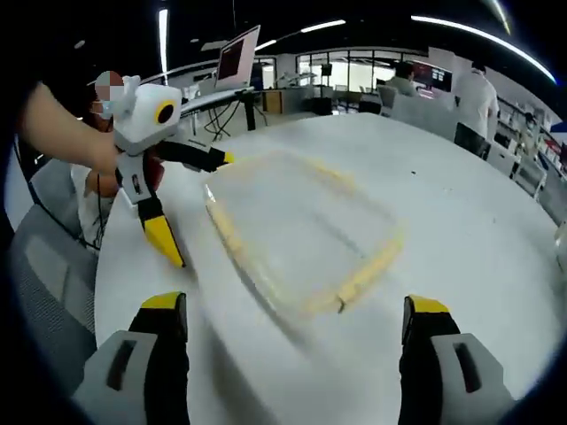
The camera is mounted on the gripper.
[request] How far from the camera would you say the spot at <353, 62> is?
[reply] Estimated at 381 centimeters.
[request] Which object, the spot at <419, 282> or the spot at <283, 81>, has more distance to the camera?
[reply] The spot at <283, 81>, by depth.
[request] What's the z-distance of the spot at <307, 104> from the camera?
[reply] Somewhere near 464 centimeters.
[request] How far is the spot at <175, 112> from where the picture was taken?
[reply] Somewhere near 15 centimeters.
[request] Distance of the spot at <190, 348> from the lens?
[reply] The depth is 12 centimeters.
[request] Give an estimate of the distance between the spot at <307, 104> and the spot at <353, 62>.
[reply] Somewhere around 201 centimeters.
